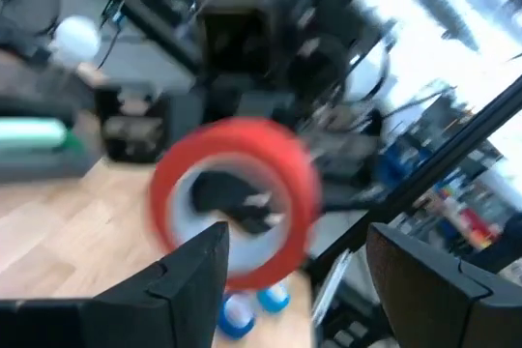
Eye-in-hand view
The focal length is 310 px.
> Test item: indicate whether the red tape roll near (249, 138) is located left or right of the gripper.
Confirmed: left.
